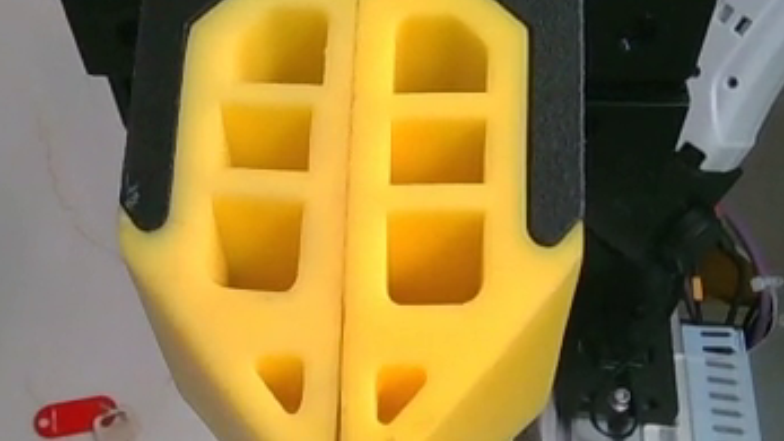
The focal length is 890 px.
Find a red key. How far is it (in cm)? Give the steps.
Position in the image: (59, 419)
Edge pixels: (34, 426), (113, 410)
Size in the image = sqrt((113 - 34)^2 + (426 - 410)^2) = 81 px
Real size: about 4.8 cm
Depth = focal length * real size / size in the image = 890 * 4.8 / 81 = 52.7 cm
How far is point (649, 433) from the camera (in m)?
0.52
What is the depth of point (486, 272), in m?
0.09
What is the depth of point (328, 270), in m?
0.10
